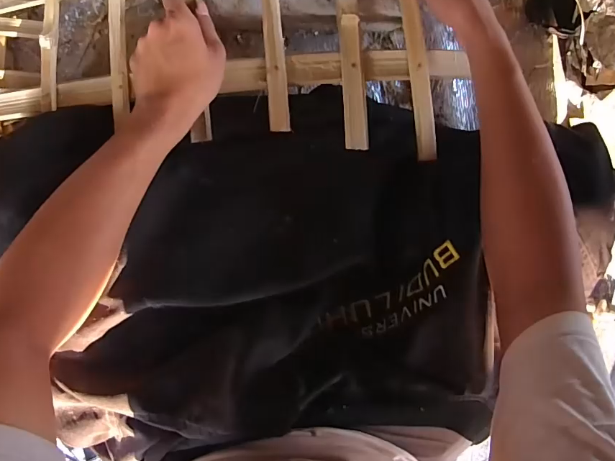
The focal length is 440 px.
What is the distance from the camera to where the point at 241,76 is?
40.8 centimetres

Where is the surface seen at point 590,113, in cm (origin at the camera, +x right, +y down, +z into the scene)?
(43.2, -15.1, 54.4)

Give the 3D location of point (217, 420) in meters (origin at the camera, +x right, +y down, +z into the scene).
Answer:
(-0.068, 0.162, 0.342)

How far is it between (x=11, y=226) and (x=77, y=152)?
0.294 feet

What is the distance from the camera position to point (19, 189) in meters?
0.318

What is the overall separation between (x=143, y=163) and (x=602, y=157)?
1.429ft

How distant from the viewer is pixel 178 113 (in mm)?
357

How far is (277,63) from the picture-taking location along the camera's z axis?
0.406 metres

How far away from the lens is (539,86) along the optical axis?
543mm

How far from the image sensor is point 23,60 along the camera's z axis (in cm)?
45.2

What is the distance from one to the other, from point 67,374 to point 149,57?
303 millimetres

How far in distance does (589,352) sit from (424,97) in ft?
0.956

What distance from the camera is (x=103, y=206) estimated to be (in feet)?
1.042

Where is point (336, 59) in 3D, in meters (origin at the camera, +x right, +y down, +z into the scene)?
(0.033, -0.167, 0.416)

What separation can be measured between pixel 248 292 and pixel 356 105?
20.7 centimetres

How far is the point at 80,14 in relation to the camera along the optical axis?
1.522 ft

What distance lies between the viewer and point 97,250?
0.321 metres
